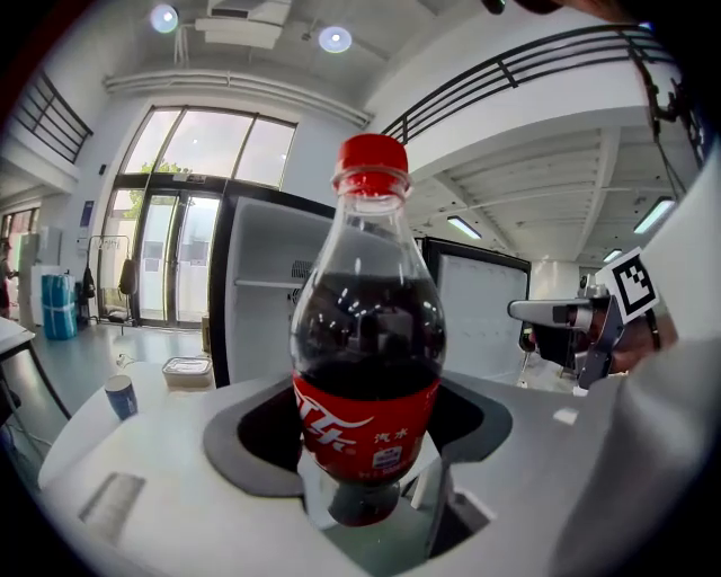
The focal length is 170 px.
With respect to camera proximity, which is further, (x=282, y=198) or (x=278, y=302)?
(x=278, y=302)

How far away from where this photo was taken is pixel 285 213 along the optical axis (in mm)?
232

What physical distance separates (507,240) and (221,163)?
6.517 metres

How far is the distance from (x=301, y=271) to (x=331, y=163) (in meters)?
3.597

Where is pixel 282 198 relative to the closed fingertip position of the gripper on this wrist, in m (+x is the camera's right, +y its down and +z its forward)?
(-0.121, -0.183, 0.108)

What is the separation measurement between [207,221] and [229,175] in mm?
964

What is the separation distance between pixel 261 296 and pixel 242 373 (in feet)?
0.704

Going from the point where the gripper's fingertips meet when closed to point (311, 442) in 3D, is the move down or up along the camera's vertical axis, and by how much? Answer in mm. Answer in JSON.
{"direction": "down", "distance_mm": 31}

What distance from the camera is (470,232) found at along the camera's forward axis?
120.57 inches

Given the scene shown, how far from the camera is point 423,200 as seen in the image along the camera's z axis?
251.0 centimetres

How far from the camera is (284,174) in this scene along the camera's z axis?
2.630 m

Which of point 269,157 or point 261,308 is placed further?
point 269,157

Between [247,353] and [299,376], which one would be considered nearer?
[299,376]

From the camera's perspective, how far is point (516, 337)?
427mm

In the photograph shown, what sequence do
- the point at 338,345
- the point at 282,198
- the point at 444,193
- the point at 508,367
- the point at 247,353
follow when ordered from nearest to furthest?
1. the point at 338,345
2. the point at 282,198
3. the point at 247,353
4. the point at 508,367
5. the point at 444,193

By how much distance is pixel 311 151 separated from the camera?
2.786 meters

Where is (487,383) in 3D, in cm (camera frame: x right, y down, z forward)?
(7.0, 5.3, 7.4)

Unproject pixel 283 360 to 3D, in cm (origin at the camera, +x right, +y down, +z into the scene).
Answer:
(-21.9, 20.6, 43.7)

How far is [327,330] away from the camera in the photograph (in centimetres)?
6.4

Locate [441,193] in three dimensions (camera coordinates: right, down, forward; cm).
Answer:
(118.9, -139.8, 218.1)

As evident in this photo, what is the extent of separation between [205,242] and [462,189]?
4351mm

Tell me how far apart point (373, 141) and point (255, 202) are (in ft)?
0.687

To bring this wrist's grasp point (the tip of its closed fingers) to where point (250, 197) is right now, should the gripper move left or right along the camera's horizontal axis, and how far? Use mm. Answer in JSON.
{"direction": "left", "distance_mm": 158}

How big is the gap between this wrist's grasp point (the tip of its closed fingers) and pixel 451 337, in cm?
37.4

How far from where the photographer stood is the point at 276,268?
0.411m

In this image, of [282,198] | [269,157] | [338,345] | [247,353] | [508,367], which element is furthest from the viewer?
[269,157]

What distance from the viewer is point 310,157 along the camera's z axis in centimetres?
279.8
